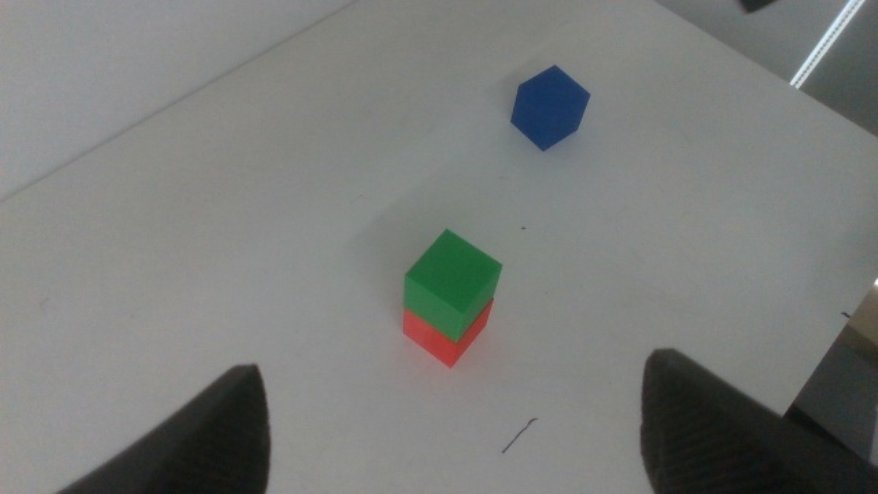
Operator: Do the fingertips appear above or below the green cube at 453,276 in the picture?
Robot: In the picture, the fingertips are below the green cube at 453,276.
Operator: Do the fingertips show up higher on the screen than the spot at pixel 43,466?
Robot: Yes.
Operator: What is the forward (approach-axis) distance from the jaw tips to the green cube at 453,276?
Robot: The approach-axis offset between the TCP and the green cube at 453,276 is 0.290 metres.
